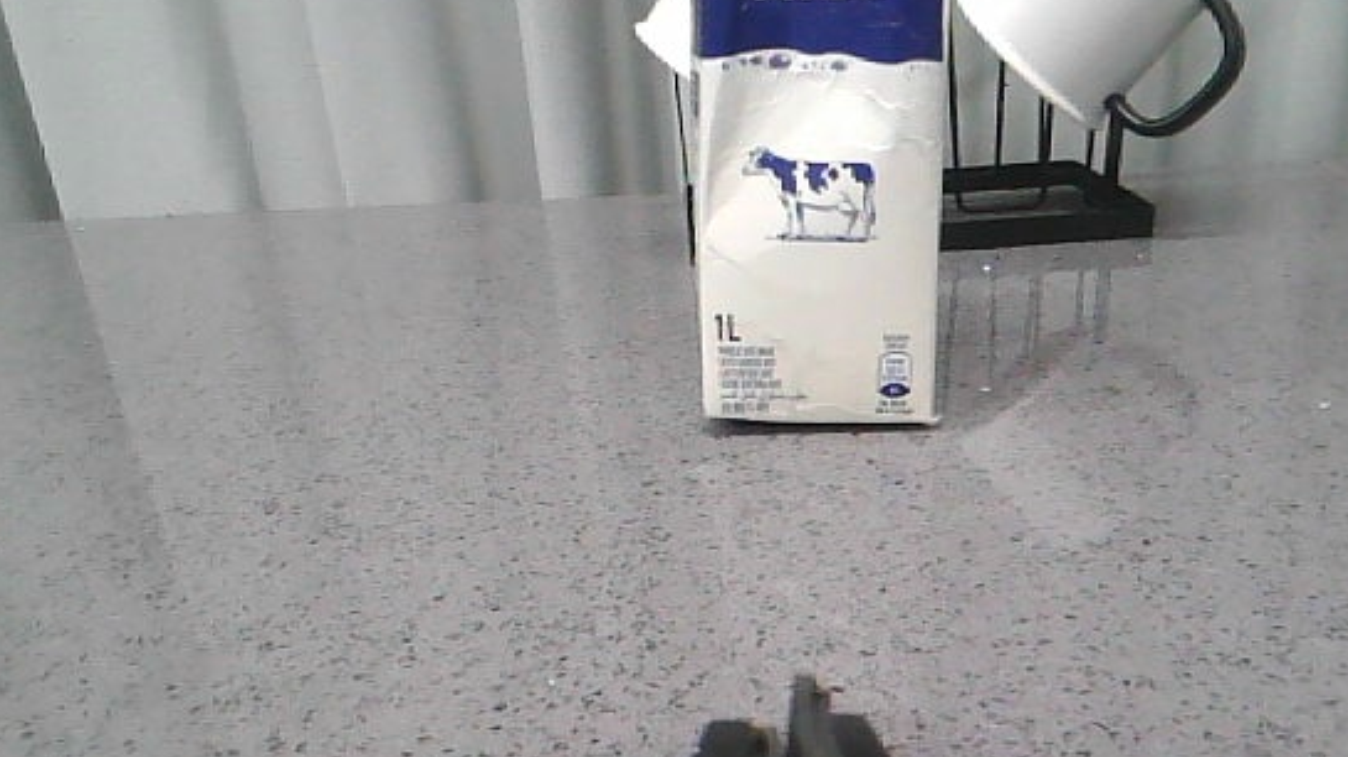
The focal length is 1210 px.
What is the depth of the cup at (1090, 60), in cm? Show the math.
Real size ~ 10.1 cm
Edges: (1005, 60), (1242, 60)
Size in the image = 1242 - 1005 = 237 px
Depth = focal length * real size / size in the image = 1210 * 10.1 / 237 = 51.6 cm
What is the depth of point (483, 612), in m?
0.30
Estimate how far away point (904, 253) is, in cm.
36.2
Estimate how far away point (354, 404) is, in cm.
43.6
